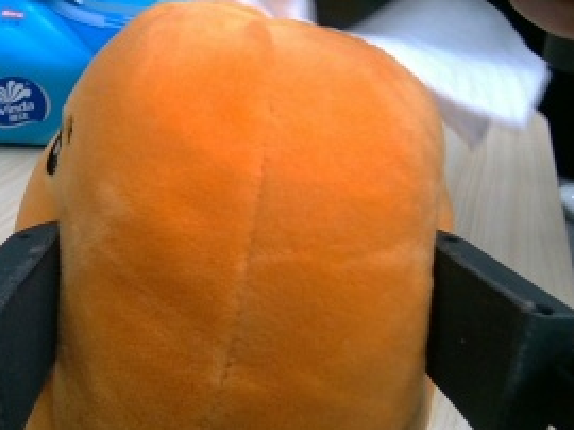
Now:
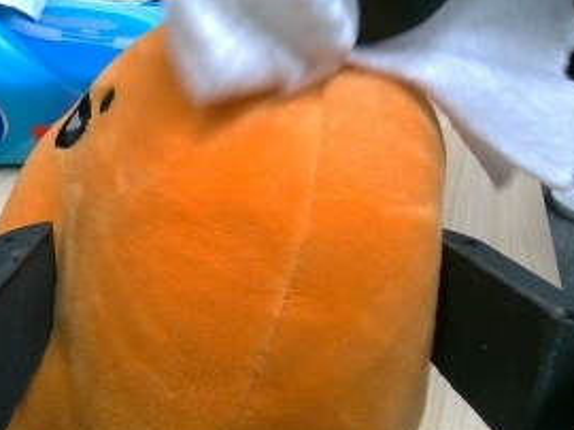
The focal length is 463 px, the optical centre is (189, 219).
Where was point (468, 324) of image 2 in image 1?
on the gripper
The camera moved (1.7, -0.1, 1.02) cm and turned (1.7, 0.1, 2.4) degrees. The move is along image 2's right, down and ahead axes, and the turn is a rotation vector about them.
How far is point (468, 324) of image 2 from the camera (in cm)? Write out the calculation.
Same point in image 1: it moves with the camera, so can't triangulate
Depth by eye ≈ 7.7 cm
